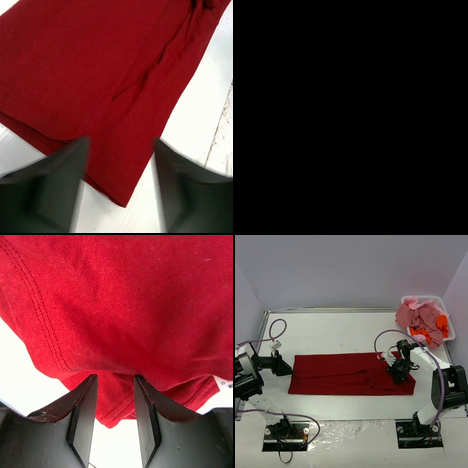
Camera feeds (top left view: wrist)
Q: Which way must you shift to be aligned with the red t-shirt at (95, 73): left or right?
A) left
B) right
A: A
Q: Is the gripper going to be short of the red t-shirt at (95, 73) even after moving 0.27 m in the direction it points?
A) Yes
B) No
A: B
